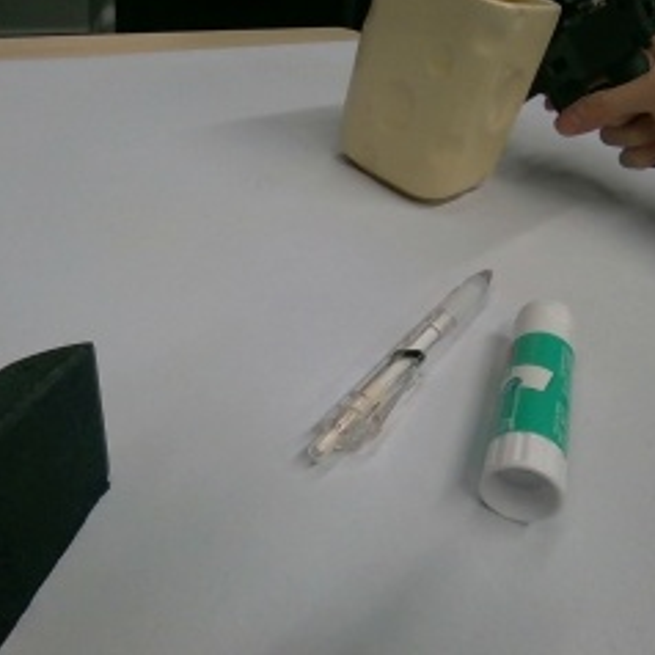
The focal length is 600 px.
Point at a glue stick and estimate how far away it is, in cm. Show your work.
Location: (524, 466)
Edges: (500, 403), (567, 418)
Size in the image = √((567 − 500)² + (418 − 403)²) = 69 px
Physical size ≈ 2.2 cm
Distance from the camera = focal length × physical size ÷ size in the image = 600 × 2.2 ÷ 69 = 19.1 cm
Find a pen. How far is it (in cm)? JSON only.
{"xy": [348, 427], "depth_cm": 19.6}
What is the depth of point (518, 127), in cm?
49.3
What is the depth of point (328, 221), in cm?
31.0
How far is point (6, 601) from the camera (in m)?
0.07
